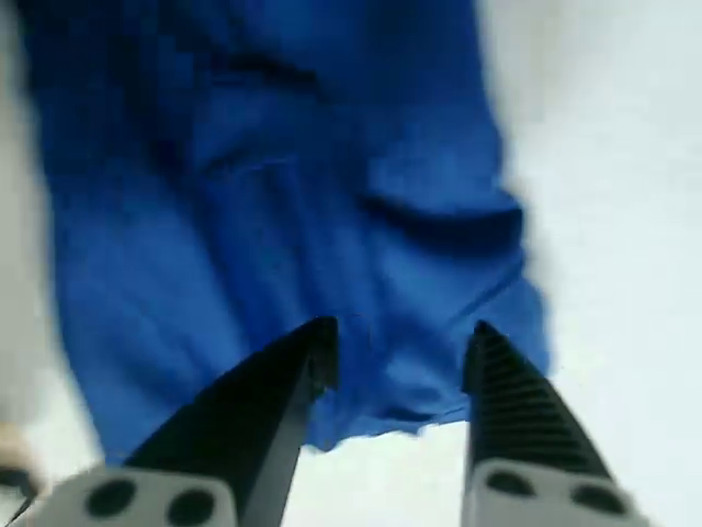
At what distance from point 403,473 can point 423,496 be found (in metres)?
0.018

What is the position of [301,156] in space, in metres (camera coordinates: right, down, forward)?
(-0.015, -0.034, 0.169)

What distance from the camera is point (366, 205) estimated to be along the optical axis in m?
0.176

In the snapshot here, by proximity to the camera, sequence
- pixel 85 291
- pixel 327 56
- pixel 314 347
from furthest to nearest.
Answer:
pixel 85 291 → pixel 327 56 → pixel 314 347

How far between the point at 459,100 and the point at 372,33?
0.035 meters

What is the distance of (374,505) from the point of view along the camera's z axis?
0.236m

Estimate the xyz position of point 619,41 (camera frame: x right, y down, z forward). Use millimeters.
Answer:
(85, -67, 154)

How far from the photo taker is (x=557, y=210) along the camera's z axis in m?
0.177

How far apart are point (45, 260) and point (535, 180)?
0.178 m

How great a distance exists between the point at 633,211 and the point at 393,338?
0.098 m

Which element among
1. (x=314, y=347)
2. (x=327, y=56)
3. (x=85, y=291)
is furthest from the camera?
(x=85, y=291)

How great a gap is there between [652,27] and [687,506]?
0.734 ft

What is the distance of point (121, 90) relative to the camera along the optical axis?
0.523 feet

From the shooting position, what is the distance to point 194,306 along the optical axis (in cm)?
18.5

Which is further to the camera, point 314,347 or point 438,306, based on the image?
point 438,306

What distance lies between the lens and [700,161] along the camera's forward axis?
17.0 centimetres

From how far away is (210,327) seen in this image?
18.9 cm

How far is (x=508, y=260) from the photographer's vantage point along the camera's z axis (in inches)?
7.18

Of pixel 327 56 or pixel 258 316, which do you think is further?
pixel 258 316

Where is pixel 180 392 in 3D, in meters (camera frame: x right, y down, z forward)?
(-0.066, 0.055, 0.202)

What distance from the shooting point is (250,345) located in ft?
0.636

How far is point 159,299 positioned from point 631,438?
0.688 feet

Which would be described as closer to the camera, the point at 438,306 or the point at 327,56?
the point at 327,56
